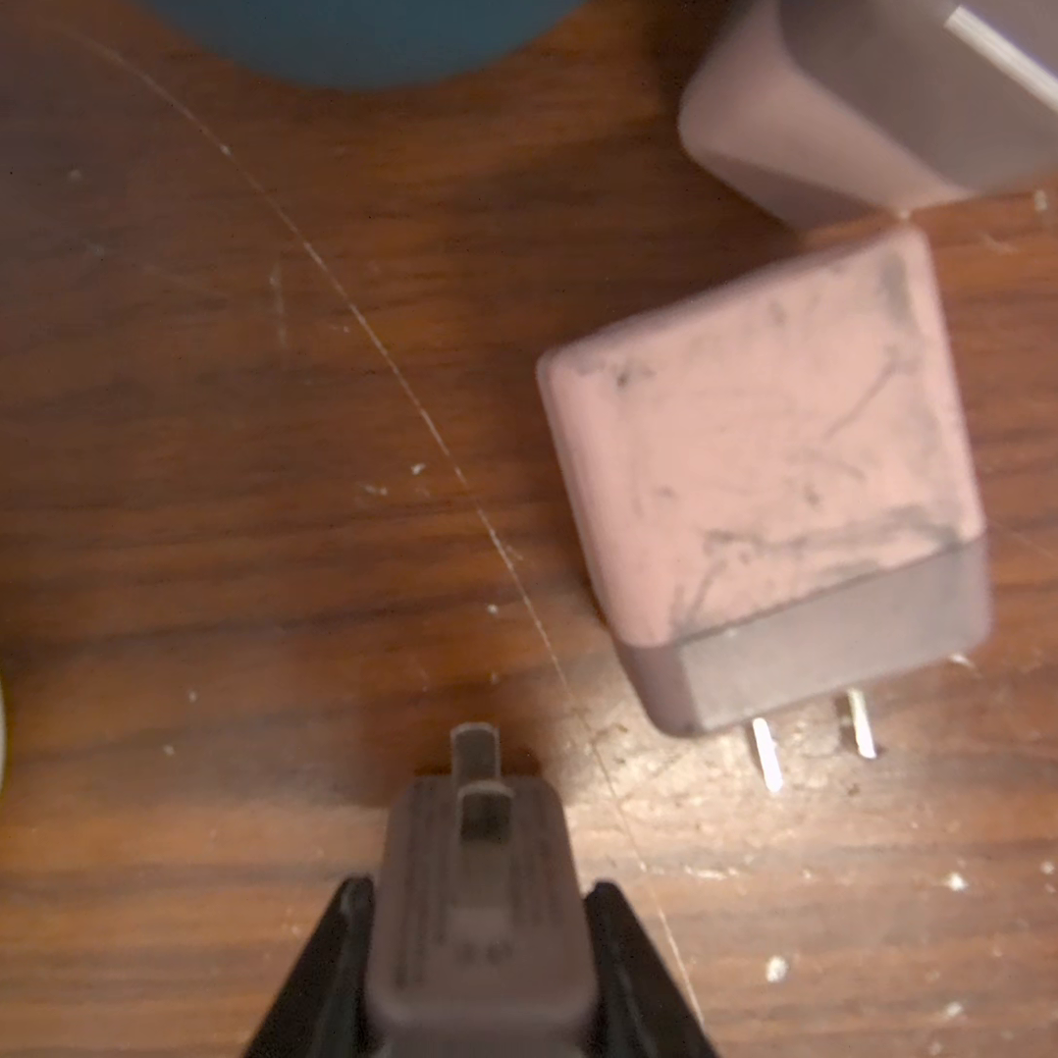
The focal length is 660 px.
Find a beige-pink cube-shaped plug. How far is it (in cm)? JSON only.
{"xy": [754, 417], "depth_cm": 6.8}
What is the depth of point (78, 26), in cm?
7.9
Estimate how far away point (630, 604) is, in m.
0.07
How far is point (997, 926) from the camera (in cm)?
11.9
